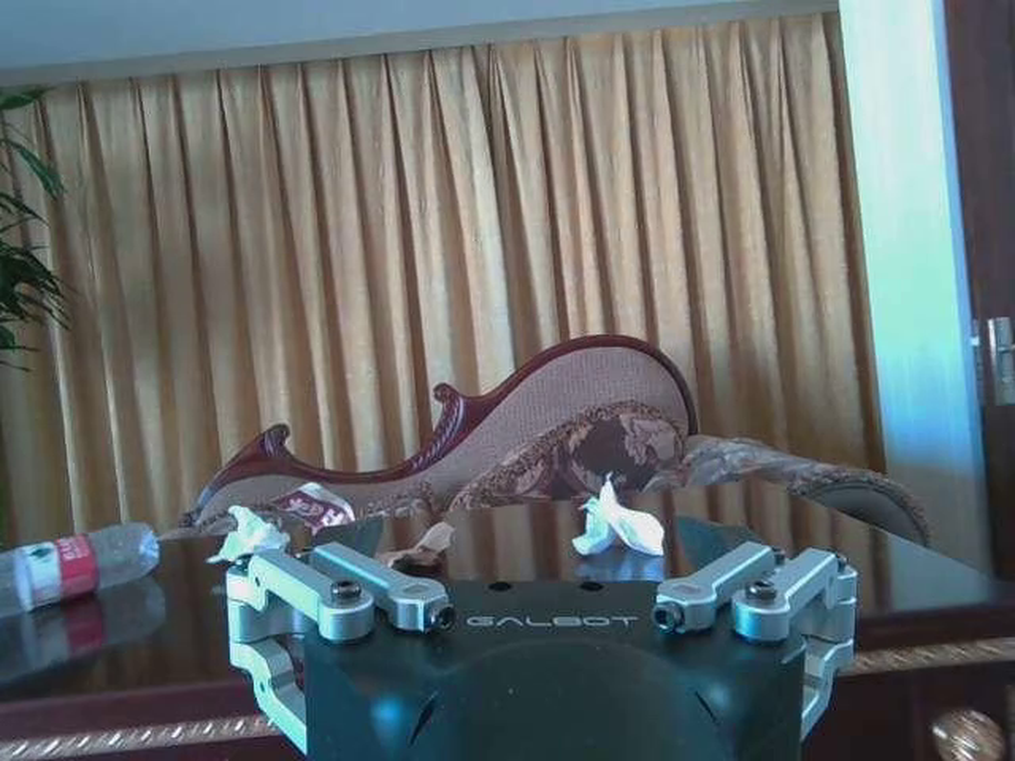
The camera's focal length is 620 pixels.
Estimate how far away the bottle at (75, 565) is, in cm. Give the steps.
True size ≈ 5.8 cm
Endpoints: (67, 538), (83, 593)
Size in the image = sqrt((83 - 67)^2 + (593 - 538)^2) = 57 px
Depth = focal length * true size / size in the image = 620 * 5.8 / 57 = 63.1 cm
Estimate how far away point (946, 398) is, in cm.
184.6
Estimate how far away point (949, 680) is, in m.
0.43
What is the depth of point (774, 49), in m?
2.60
